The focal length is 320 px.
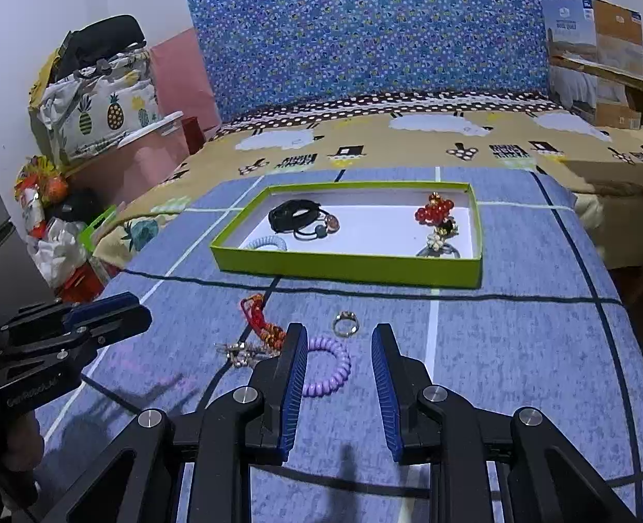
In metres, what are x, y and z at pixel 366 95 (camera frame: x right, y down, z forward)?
(0.202, -0.769, 1.322)

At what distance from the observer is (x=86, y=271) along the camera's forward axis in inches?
35.37

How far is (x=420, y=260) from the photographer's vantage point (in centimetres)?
25.7

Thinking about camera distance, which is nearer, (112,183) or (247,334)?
(247,334)

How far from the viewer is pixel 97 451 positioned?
0.177 metres

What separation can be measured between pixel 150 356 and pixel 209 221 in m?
0.254

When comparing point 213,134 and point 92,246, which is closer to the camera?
point 92,246

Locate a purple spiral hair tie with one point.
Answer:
(327, 365)

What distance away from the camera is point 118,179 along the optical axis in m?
1.041

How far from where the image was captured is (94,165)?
3.190 feet

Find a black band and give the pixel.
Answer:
[296, 216]

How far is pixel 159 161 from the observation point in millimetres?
1071

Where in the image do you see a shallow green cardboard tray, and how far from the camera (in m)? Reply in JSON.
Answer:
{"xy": [340, 266], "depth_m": 0.289}

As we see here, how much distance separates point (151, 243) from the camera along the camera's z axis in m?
0.450

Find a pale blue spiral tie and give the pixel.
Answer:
[267, 242]

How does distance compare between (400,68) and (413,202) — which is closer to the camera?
(413,202)

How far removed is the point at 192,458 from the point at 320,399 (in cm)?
14.9

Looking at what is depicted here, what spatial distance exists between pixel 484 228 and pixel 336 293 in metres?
0.182

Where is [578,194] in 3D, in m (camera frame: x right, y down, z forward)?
(0.493, -0.126, 0.458)

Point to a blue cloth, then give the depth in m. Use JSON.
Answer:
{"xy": [521, 352], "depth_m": 0.194}

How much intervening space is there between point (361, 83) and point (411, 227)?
1.224m

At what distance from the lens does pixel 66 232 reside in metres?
0.818

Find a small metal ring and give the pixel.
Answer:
[345,322]
